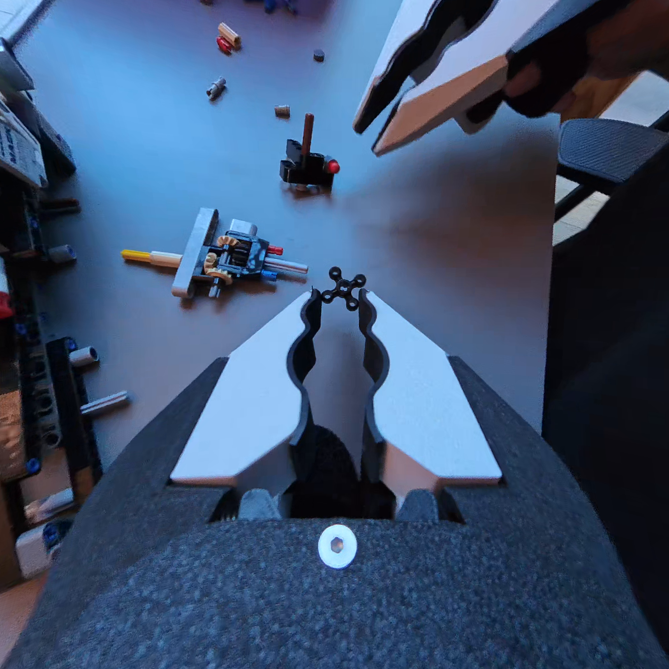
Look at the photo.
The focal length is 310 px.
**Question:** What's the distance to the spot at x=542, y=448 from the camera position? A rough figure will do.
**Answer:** Approximately 0.07 m

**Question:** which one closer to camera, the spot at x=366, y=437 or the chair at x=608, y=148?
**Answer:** The spot at x=366, y=437

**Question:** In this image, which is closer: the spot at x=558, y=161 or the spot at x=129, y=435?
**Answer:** The spot at x=129, y=435

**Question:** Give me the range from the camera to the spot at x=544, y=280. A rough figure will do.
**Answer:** Approximately 0.19 m

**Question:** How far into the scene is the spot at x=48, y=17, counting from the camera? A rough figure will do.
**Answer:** Approximately 0.21 m

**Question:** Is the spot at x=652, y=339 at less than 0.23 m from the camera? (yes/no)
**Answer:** Yes

